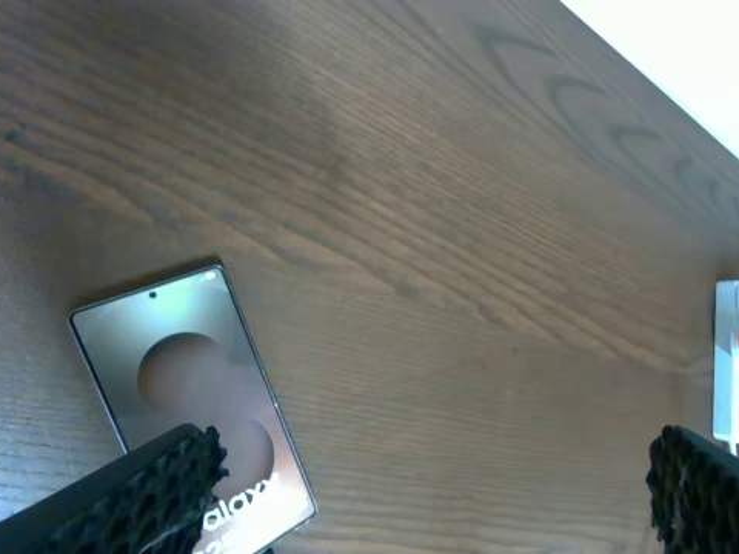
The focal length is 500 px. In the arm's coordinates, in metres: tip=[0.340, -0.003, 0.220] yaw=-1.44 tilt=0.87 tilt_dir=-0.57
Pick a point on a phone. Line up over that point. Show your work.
Phone: at (163, 337)
Going straight down, the gripper lands at: (182, 390)
Error right in the image ≈ -0.012 m
Error up in the image ≈ 0.029 m
Image right, in the arm's axes = (cos(yaw), sin(yaw)) = (cos(-1.44), sin(-1.44)) = (0.130, -0.991)
Image up, in the arm's axes = (-sin(yaw), cos(yaw)) = (0.991, 0.130)
Move = error right * image right + error up * image up = -0.012 * (0.130, -0.991) + 0.029 * (0.991, 0.130) = (0.027, 0.016) m
Target = tip + move = (0.340, -0.003) + (0.027, 0.016) = (0.367, 0.013) m
Distance to move = sqrt(0.027^2 + 0.016^2) = 0.031 m
Lined up before moving (within 0.02 m)? 0.031 >= 0.02, so no
